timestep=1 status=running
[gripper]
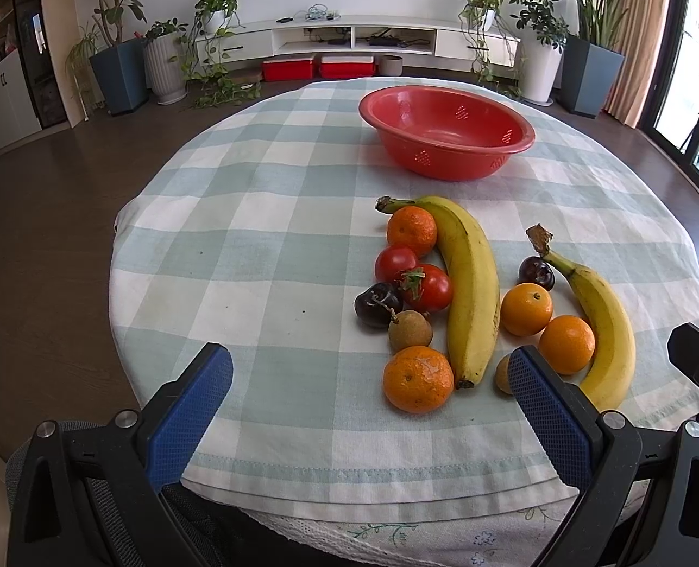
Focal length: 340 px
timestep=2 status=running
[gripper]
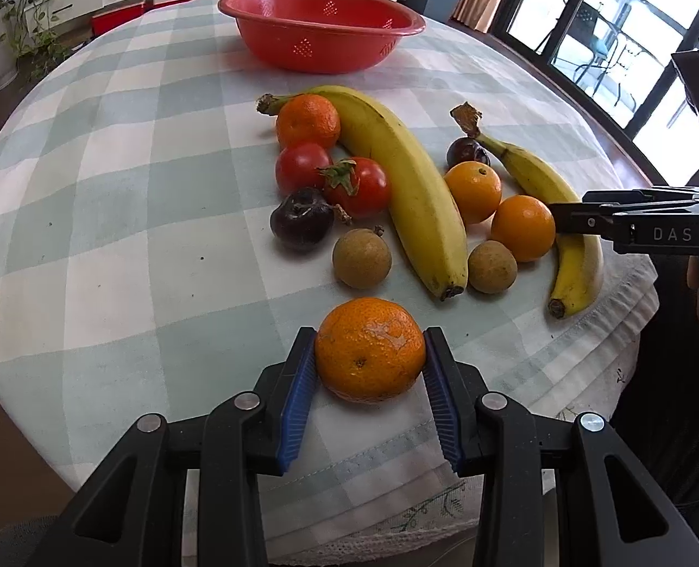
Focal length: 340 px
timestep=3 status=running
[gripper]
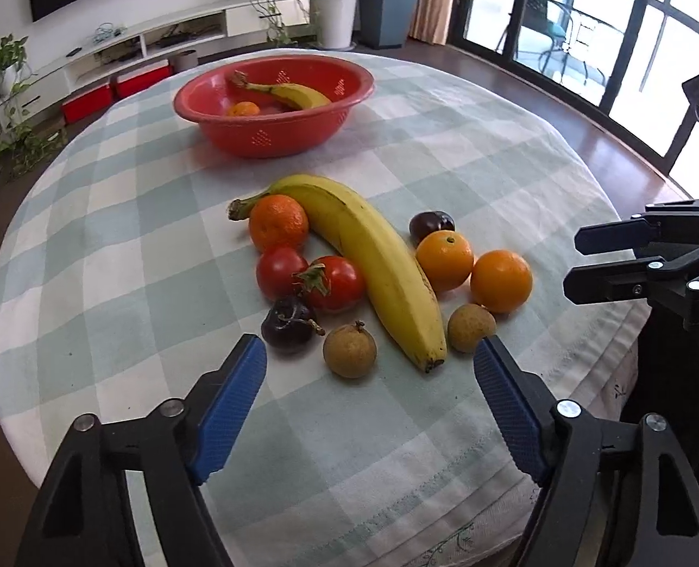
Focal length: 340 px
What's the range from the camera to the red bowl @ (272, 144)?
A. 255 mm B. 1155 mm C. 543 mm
A
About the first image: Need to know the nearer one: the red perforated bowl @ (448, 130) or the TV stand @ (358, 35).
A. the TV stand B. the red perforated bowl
B
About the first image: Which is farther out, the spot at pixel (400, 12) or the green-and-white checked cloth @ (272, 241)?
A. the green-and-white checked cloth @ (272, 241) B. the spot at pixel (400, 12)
B
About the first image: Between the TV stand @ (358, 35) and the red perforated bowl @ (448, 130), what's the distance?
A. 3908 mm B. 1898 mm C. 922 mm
B
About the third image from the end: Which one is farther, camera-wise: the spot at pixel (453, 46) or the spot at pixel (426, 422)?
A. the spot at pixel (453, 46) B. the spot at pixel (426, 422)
A
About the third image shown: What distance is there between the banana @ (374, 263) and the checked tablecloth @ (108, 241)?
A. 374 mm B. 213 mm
B
